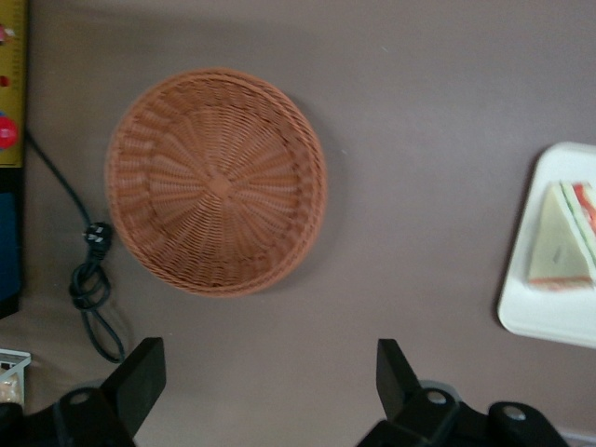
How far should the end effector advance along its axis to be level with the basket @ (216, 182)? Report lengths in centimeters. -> 35.5cm
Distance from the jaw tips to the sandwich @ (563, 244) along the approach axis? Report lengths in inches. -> 10.7in
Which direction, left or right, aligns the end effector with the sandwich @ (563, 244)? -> right
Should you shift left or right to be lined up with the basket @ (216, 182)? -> left
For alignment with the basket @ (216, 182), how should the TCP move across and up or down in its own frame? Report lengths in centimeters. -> 10.3cm left, 5.9cm up
